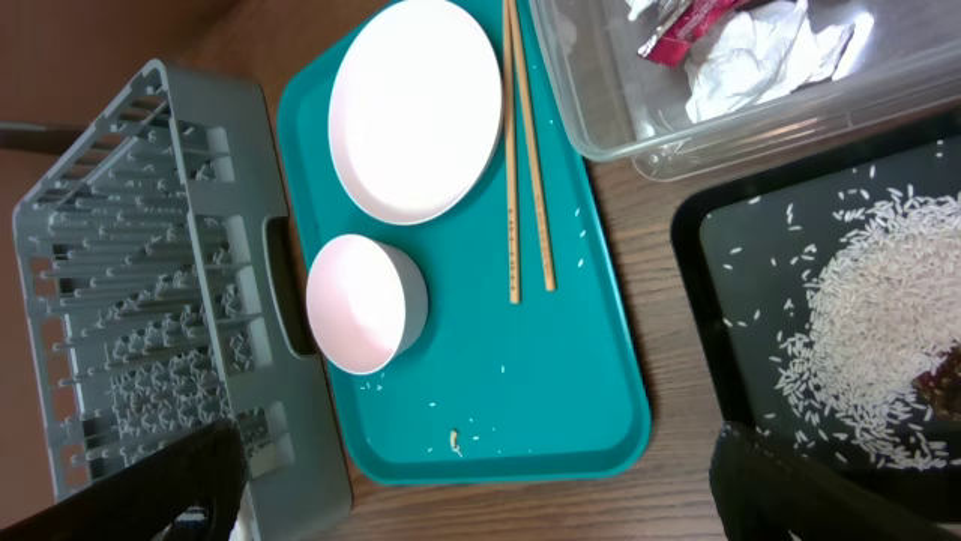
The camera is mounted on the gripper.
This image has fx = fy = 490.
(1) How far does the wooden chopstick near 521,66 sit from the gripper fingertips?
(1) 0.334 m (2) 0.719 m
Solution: 1
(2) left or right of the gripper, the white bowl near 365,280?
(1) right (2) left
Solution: 2
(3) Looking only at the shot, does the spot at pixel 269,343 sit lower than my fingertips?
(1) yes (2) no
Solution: 2
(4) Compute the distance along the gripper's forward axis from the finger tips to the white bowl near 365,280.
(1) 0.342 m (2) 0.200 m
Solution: 1
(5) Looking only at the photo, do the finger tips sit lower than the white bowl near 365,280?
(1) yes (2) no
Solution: 1
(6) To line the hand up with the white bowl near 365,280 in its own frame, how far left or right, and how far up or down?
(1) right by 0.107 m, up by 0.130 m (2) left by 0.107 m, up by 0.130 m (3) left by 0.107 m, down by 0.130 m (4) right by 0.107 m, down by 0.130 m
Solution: 3
